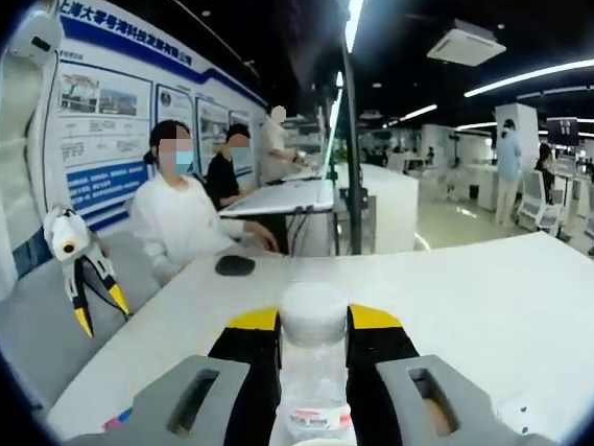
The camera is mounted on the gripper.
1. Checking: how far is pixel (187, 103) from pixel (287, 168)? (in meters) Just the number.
1.54
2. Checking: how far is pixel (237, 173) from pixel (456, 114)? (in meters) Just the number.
5.08
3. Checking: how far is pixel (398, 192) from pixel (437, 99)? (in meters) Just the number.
4.00
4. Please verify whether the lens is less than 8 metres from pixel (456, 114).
Yes
